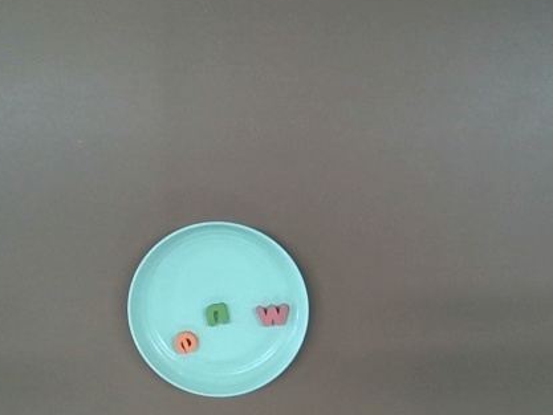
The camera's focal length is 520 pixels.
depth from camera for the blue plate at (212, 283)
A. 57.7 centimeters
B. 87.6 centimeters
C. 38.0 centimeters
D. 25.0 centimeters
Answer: A
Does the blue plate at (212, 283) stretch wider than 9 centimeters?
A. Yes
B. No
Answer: A
